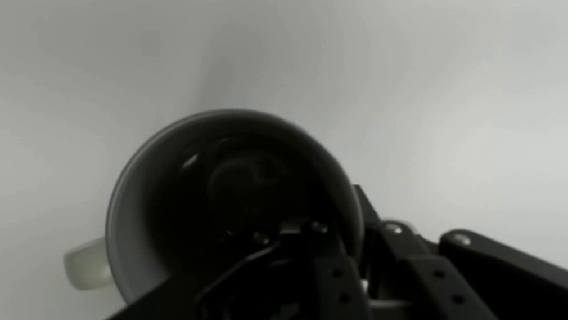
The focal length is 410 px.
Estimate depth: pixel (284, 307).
124 millimeters.
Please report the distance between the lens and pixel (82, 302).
263 millimeters.
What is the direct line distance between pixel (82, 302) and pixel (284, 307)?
198 millimeters.
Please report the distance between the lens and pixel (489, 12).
253 millimeters.
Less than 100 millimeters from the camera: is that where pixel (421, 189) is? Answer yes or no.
No.
